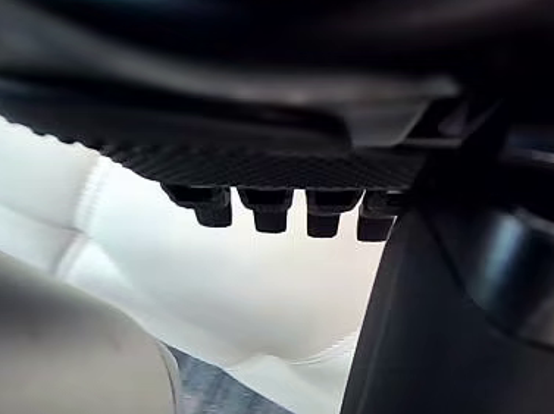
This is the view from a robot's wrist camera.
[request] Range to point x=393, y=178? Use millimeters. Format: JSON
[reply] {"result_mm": 68}
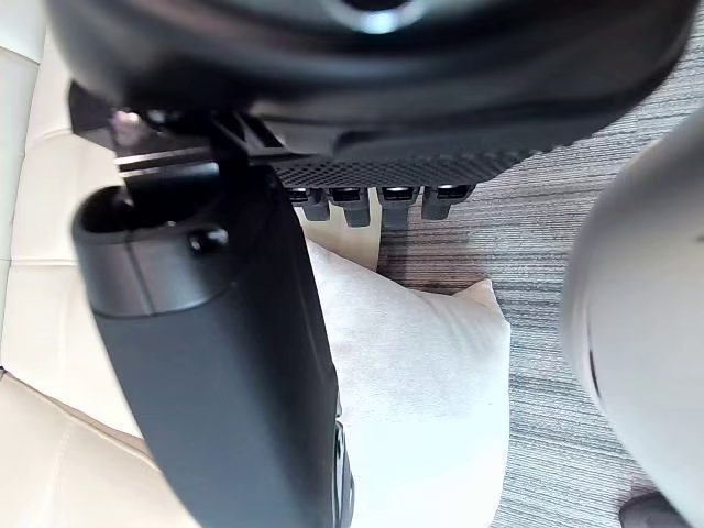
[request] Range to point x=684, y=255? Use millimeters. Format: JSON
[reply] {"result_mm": 85}
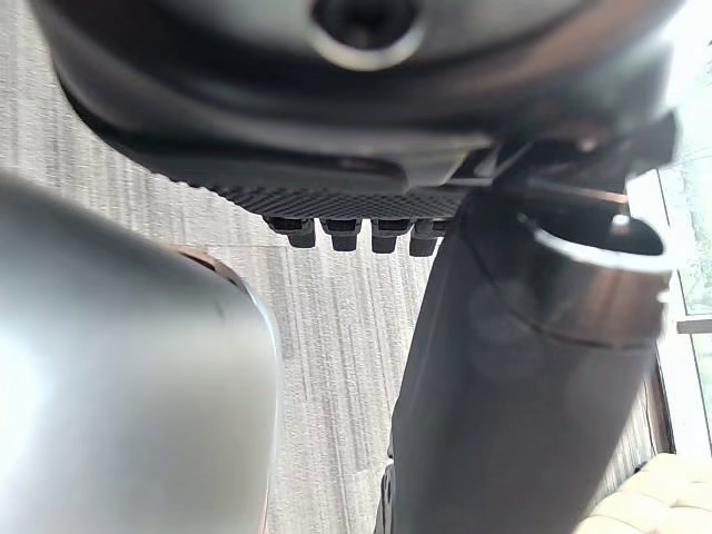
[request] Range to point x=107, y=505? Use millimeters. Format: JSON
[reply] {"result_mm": 109}
